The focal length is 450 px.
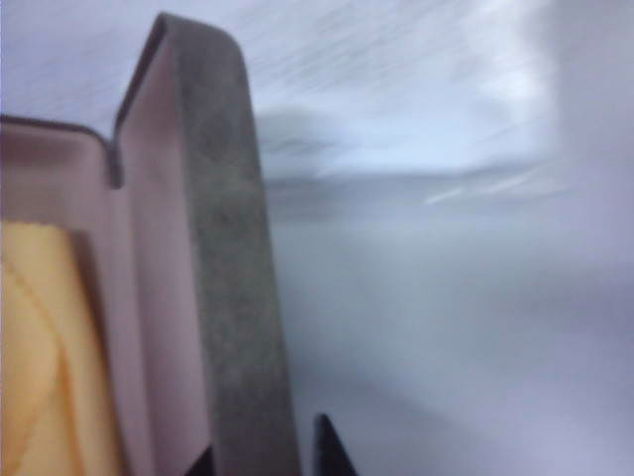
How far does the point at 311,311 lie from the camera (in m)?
0.14

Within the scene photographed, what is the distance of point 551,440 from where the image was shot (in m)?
0.13

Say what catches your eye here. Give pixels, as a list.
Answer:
- yellow cloth (45, 368)

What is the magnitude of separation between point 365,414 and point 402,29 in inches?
4.60

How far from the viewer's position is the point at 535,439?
131 millimetres

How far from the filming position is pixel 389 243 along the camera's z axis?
0.14 metres

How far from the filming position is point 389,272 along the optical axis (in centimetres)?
13.6

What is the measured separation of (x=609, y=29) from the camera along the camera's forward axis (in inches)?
5.61

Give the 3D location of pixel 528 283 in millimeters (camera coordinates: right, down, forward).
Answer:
(61, 13, 135)

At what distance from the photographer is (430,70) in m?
0.14

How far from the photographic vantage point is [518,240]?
0.448 ft

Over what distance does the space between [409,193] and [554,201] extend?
0.144ft

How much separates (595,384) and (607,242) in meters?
0.04

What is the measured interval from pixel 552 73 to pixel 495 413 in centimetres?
10.5

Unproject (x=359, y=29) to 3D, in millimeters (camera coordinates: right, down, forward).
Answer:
(10, -65, 139)
